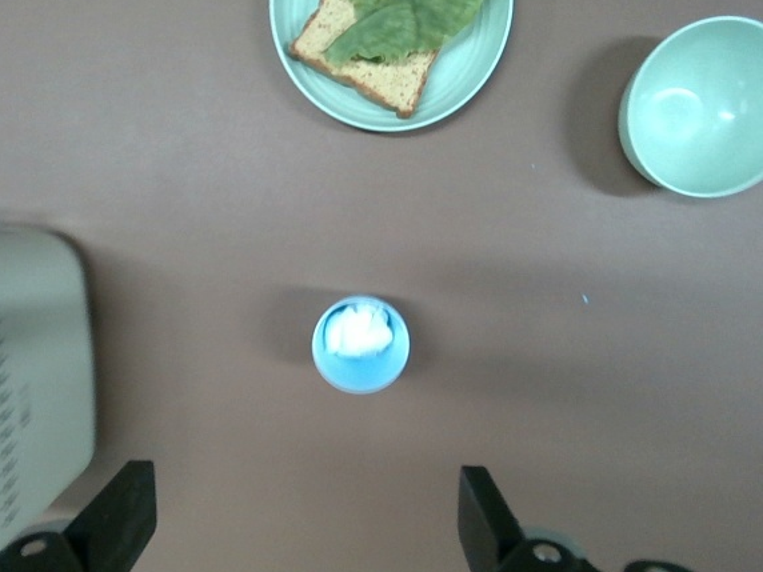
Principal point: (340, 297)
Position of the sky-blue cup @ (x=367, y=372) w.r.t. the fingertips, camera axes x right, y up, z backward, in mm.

(34, -3, -288)

